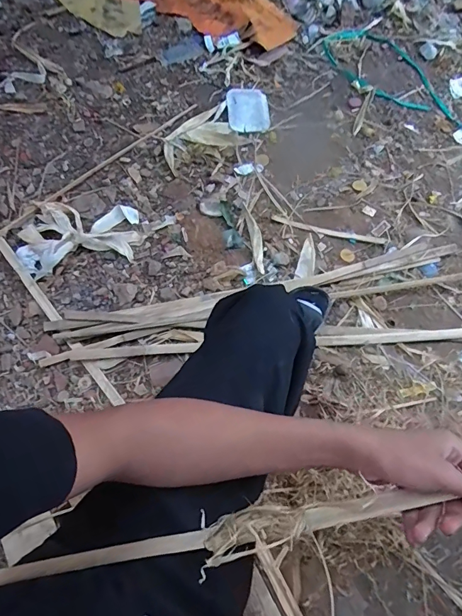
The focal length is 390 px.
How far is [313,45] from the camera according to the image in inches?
50.01

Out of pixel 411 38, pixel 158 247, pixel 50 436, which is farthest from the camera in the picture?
pixel 411 38

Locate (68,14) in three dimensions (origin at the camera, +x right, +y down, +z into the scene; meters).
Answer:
(-0.517, -0.930, 1.254)

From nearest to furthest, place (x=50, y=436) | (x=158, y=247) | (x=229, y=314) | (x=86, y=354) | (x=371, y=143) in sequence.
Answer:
(x=50, y=436), (x=229, y=314), (x=86, y=354), (x=158, y=247), (x=371, y=143)

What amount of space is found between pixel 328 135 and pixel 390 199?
0.852 feet

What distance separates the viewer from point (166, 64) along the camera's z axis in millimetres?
1208

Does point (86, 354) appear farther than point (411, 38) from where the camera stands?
No

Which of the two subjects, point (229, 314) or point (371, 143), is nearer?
point (229, 314)

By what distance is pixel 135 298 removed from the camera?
96.1 centimetres

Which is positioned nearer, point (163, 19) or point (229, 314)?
point (229, 314)

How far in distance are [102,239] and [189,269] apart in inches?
9.07

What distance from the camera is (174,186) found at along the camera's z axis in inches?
42.39

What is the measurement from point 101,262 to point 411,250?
78.5cm

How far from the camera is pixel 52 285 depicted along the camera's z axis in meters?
0.974

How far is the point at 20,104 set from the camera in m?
1.136

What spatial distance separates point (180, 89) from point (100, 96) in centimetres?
23.7

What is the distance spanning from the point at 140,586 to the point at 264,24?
1.478 m

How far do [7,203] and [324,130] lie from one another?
902 mm

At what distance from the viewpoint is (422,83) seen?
121.0cm

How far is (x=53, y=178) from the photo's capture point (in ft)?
3.566

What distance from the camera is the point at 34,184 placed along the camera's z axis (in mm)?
1078

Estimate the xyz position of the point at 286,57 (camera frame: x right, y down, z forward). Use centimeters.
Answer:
(17.5, -78.4, 123.8)

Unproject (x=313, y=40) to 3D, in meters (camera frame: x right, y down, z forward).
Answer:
(0.265, -0.862, 1.274)
